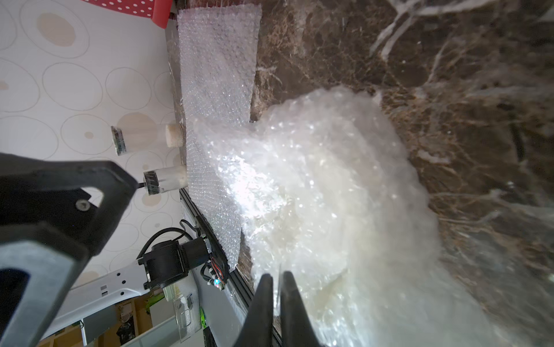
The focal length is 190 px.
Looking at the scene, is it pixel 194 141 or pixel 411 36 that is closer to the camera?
pixel 411 36

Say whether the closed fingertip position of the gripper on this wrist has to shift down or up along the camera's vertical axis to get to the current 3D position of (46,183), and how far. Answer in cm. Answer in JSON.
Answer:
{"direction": "up", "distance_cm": 4.6}

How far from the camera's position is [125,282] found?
387 millimetres

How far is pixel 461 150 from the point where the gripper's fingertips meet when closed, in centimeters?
11.6

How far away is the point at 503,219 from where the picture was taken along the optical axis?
96 millimetres

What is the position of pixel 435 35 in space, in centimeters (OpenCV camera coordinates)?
(8.5, -6.8, 10.3)

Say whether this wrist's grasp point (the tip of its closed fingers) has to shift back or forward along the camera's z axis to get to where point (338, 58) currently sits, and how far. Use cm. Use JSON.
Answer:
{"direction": "forward", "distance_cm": 5.2}

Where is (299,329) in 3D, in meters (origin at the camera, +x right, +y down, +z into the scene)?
(0.007, 0.046, 0.061)

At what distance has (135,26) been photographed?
51.0 centimetres

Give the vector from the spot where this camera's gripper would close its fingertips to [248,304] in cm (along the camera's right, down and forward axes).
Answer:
(-5.7, 19.7, 29.7)

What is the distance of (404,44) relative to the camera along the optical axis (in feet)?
0.37

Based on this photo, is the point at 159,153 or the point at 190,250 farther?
the point at 159,153

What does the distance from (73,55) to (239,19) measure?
506mm

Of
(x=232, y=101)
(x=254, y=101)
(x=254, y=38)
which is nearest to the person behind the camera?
(x=254, y=38)

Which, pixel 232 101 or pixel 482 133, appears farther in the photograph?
pixel 232 101

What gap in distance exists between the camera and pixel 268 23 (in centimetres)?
19.8

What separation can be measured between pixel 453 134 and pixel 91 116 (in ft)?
2.38

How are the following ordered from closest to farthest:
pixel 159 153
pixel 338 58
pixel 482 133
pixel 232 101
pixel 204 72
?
pixel 482 133, pixel 338 58, pixel 232 101, pixel 204 72, pixel 159 153

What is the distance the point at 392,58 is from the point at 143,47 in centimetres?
65.4

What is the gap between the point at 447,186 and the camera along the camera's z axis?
111 millimetres

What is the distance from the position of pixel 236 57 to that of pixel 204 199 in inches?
12.53

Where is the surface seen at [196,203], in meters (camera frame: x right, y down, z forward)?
(-0.213, 0.077, 0.520)

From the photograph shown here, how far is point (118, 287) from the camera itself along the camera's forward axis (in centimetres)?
37.4

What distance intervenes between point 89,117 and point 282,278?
2.214 feet

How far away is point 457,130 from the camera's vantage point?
0.10 m

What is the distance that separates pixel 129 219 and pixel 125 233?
0.05m

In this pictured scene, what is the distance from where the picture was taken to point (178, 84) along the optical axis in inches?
19.14
